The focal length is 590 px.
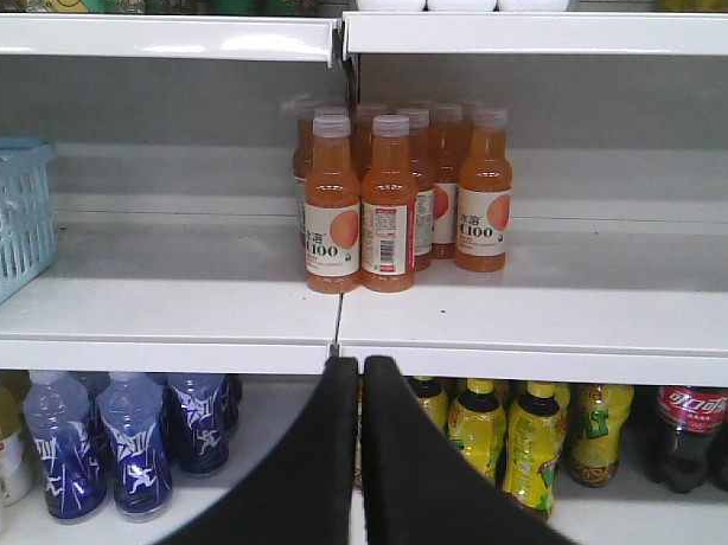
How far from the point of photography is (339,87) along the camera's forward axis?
2.680 feet

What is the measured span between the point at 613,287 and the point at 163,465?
0.592m

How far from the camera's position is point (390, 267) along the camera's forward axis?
2.174ft

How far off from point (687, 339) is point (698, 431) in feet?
0.786

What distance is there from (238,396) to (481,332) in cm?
49.7

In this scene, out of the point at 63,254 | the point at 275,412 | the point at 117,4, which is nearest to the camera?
the point at 117,4

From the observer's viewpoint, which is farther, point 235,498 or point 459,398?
point 459,398

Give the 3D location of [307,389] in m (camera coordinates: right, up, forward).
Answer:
(-0.096, -0.199, 1.004)

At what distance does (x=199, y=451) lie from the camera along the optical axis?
800 millimetres

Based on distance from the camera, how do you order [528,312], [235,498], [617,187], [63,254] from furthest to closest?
[617,187] → [63,254] → [528,312] → [235,498]

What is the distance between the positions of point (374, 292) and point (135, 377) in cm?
29.8

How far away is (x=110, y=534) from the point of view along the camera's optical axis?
72.6cm

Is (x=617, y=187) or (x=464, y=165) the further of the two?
(x=617, y=187)

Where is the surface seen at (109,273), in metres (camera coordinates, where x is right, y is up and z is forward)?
(-0.311, -0.001, 0.717)

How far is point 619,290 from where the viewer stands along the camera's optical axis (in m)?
0.687

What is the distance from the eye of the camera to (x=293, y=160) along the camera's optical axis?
75.9 centimetres

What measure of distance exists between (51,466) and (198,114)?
0.494 m

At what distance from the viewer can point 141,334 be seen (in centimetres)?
58.6

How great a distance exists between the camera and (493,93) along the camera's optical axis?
81.4 centimetres

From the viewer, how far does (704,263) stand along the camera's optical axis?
30.21 inches

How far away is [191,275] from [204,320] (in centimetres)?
11.9

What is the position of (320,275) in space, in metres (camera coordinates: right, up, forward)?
(-0.050, -0.004, 0.667)

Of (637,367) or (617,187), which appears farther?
(617,187)
